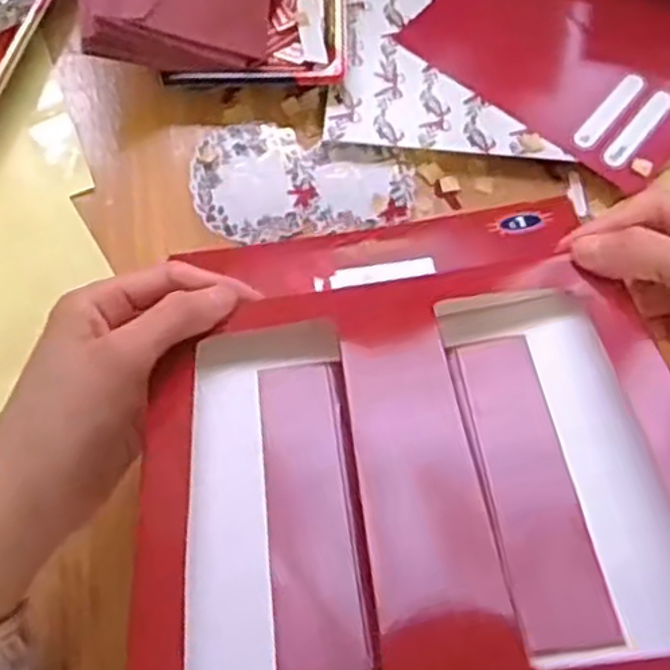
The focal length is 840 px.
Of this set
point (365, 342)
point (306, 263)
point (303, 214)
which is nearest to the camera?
point (365, 342)

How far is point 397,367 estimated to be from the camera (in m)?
0.32

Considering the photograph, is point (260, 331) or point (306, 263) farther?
point (306, 263)

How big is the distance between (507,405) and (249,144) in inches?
9.34

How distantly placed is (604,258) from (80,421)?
21.5cm

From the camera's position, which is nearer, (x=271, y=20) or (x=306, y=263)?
(x=306, y=263)

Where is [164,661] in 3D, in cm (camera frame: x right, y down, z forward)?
(-5.1, 9.7, 26.1)

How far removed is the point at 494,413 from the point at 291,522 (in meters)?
0.09

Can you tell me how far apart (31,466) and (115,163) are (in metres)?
0.22

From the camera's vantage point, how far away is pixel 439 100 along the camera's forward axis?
0.49 meters

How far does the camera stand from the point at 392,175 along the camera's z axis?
47.7 cm

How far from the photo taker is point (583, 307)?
33.8 centimetres

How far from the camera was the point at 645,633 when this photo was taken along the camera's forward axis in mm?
263

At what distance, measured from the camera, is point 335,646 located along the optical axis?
277mm

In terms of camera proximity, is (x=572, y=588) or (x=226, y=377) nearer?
(x=572, y=588)

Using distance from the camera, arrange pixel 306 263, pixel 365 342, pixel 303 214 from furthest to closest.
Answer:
pixel 303 214, pixel 306 263, pixel 365 342

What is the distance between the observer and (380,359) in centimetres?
32.7

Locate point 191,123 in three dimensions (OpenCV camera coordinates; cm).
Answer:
(-8.7, -12.9, 49.2)

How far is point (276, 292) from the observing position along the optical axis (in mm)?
381

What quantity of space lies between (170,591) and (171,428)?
65 millimetres

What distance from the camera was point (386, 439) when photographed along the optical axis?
0.30 m

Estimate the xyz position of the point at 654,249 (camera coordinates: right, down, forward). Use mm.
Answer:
(122, -34, 326)

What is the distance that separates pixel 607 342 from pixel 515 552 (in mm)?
90
